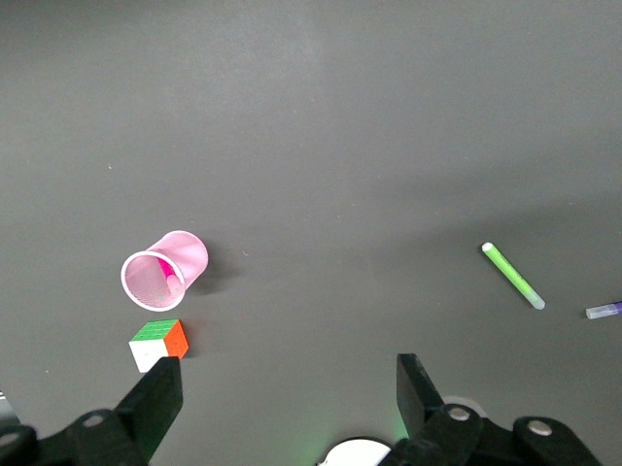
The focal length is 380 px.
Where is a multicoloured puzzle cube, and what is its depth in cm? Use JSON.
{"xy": [157, 343], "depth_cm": 59.2}
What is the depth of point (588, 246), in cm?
51.8
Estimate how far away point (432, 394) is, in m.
0.117
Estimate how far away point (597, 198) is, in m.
0.496
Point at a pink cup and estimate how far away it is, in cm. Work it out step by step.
Position in the image: (185, 253)
Endpoints: (133, 301), (197, 237)
Size in pixels = √((197 − 133)² + (301 − 237)²) = 91 px
Physical size ≈ 12.9 cm
Depth = focal length × physical size ÷ size in pixels = 380 × 12.9 ÷ 91 = 53.9 cm
